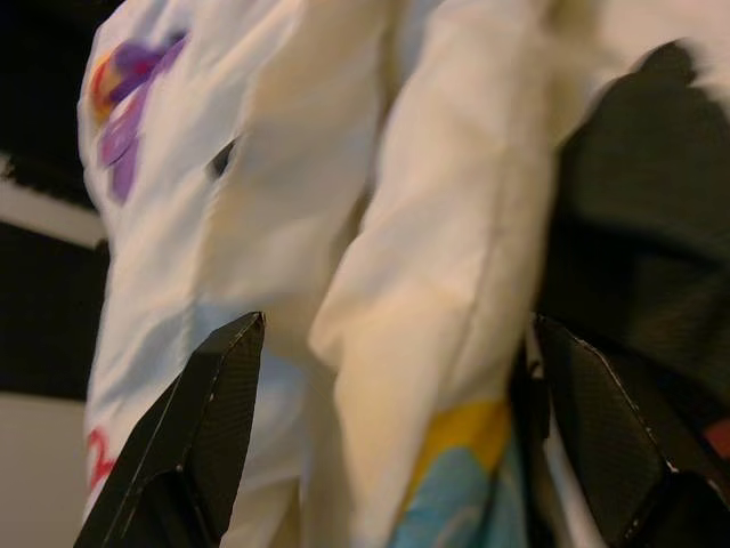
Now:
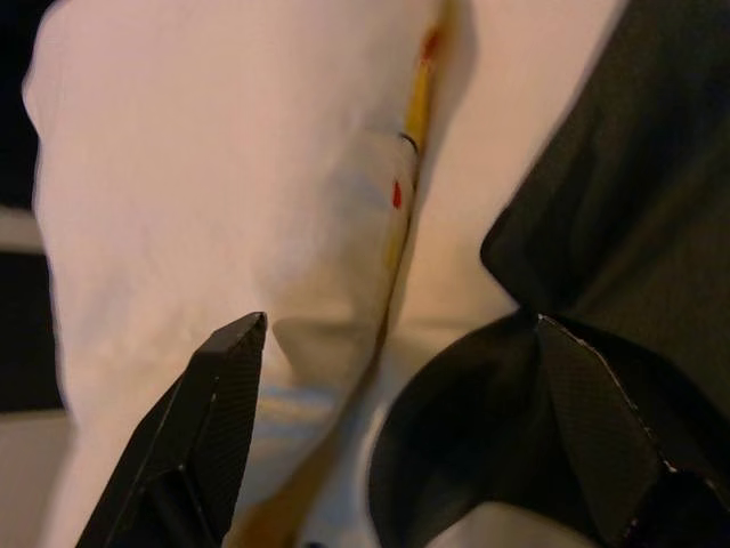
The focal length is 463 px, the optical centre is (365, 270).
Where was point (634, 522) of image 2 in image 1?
on the gripper
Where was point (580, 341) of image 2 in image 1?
on the gripper
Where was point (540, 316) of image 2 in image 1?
on the gripper
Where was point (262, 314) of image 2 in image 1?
on the gripper
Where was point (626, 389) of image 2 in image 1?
on the gripper
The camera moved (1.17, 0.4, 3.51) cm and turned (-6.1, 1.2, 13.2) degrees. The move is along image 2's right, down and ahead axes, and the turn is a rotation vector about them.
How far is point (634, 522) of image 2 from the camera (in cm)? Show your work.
In image 1: it moves with the camera, so can't triangulate
Depth ≈ 7.0 cm
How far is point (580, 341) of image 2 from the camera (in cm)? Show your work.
In image 1: it moves with the camera, so can't triangulate
Depth ≈ 8.9 cm
